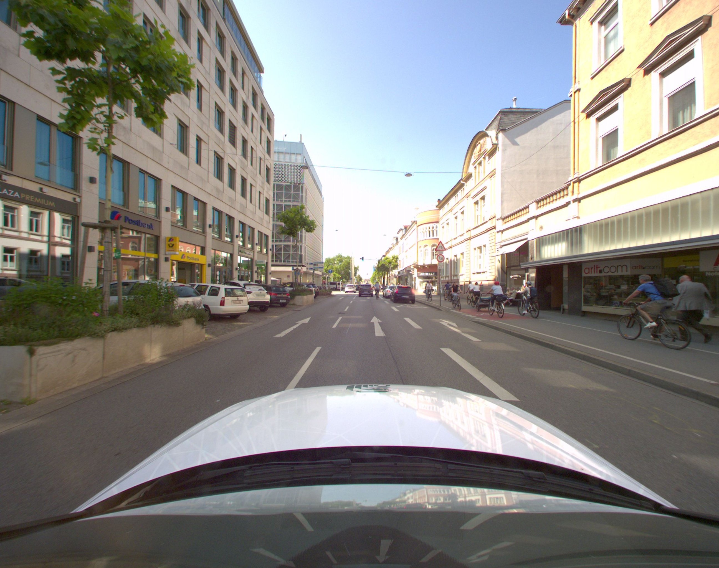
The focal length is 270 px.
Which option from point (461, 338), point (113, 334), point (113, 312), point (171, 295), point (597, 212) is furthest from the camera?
point (597, 212)

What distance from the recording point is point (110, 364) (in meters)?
4.71

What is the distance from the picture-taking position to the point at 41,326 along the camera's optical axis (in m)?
4.00

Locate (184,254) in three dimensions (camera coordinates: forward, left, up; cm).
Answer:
(1980, 1324, 204)

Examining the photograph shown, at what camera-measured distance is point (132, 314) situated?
17.9 feet

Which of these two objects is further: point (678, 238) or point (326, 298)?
point (326, 298)

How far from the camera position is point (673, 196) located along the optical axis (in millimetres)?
8645

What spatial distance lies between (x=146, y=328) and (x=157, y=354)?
2.25ft

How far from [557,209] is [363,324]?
12.2 meters

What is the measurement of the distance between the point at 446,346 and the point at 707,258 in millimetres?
8346

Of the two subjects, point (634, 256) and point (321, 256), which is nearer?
point (634, 256)

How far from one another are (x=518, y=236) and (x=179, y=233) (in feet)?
77.2

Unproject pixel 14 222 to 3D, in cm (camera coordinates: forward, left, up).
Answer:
(2865, 3734, 630)

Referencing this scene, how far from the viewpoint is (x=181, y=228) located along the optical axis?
19.5m

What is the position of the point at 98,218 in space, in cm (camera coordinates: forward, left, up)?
(1335, 1323, 314)

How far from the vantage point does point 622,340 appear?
23.8 feet

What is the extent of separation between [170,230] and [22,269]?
85.7 ft

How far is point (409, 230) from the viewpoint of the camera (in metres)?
60.3

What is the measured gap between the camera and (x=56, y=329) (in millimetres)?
4020

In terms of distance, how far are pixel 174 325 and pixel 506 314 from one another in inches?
562

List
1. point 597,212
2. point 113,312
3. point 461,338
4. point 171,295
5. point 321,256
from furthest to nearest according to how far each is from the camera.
point 321,256, point 597,212, point 461,338, point 171,295, point 113,312

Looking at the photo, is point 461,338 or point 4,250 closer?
point 461,338

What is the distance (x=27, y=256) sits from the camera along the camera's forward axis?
29.6 meters
